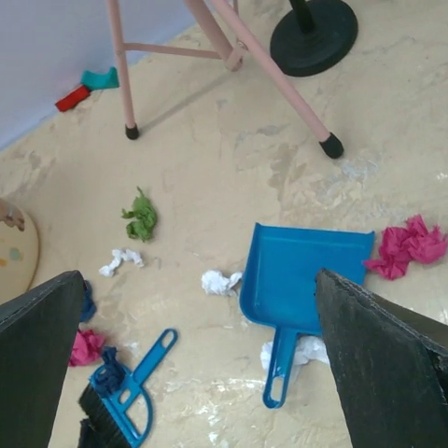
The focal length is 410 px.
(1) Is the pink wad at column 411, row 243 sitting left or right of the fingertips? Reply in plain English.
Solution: With respect to the fingers, the pink wad at column 411, row 243 is located on the right.
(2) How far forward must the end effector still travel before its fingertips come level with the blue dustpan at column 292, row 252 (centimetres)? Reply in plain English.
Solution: The forward offset of the blue dustpan at column 292, row 252 from the gripper's fingertips along the gripper's pointing direction is 19.6 centimetres.
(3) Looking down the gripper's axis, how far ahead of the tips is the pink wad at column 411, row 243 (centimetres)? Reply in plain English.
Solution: The gripper's remaining advance to be level with the pink wad at column 411, row 243 is 15.6 centimetres.
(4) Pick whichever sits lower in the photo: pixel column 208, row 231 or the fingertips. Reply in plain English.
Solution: The fingertips are lower in the photo.
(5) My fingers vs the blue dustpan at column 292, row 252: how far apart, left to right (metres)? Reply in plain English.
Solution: To be in line with the blue dustpan at column 292, row 252, the fingertips should slide 0.101 metres right.
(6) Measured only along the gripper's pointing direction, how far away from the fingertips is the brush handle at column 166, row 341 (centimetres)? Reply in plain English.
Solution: In the gripper's forward direction, the gap from the tips to the brush handle at column 166, row 341 measures 15.0 centimetres.
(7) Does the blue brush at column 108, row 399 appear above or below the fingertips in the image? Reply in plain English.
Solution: The blue brush at column 108, row 399 appears below the fingertips in the image.
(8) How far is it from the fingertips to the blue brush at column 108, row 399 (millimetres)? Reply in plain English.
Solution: Measured at the fingertips, my distance to the blue brush at column 108, row 399 is 396 millimetres.
